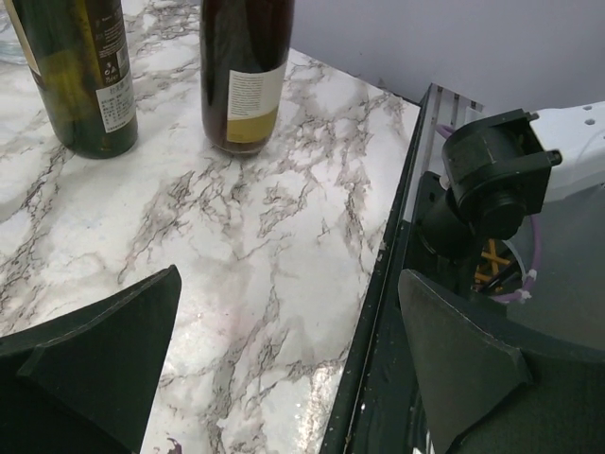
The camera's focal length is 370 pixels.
How much farther forward along the gripper's axis is the dark label than the fingertips? Roughly is fine. Spell it out. Twenty centimetres
how much further does the gripper need to advance to be level with the gold-capped wine bottle near x=72, y=40
Roughly is fine. Spell it out. Nineteen centimetres
Test item: indicate whether the dark label is located left or right of the gripper. Left
Is the gold-capped wine bottle near x=72, y=40 located on the left relative to the gripper in this image? (Y/N) Y
